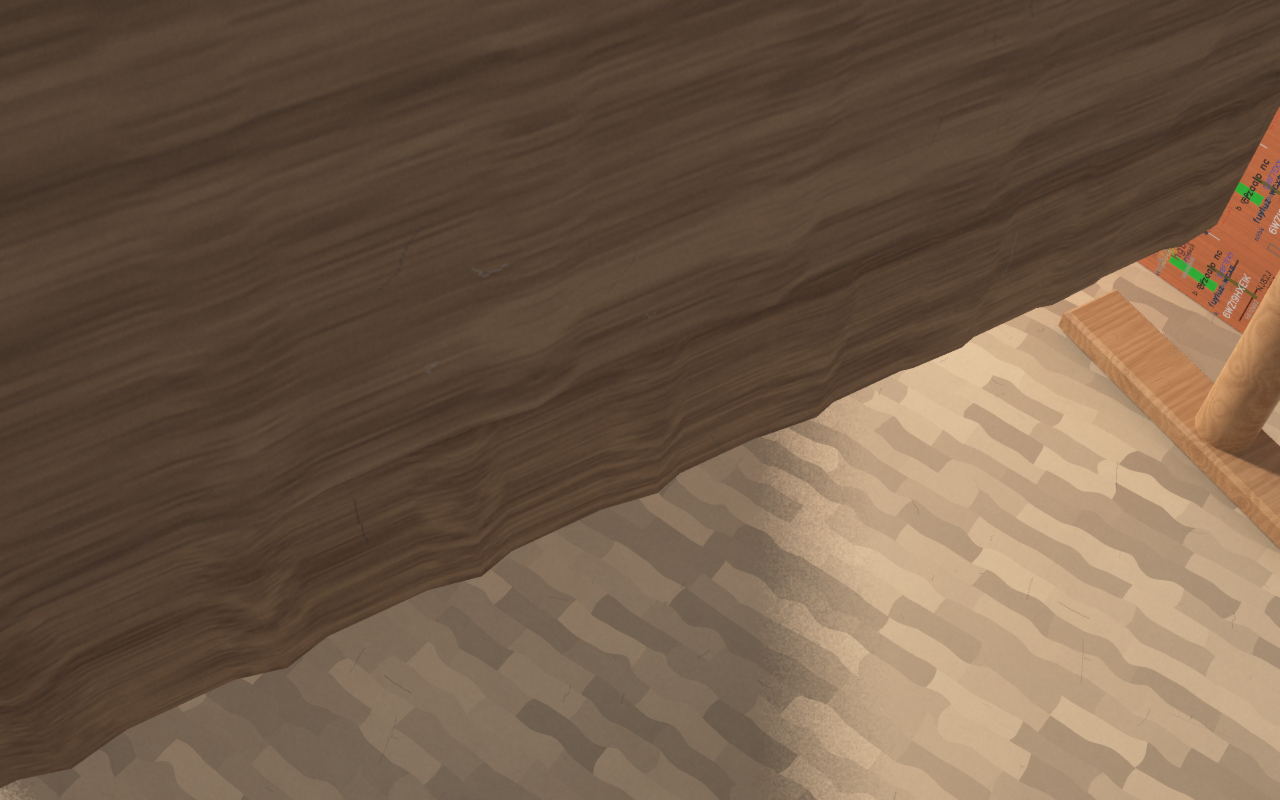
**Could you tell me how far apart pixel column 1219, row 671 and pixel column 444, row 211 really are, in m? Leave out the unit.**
0.401

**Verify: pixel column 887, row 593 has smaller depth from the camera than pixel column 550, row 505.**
No

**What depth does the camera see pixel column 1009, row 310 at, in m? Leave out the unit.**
0.437

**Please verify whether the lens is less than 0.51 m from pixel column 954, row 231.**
Yes

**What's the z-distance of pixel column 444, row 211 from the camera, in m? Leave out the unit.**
0.224

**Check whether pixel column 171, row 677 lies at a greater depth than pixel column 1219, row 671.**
No

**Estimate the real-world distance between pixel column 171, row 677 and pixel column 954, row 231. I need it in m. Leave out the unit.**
0.229

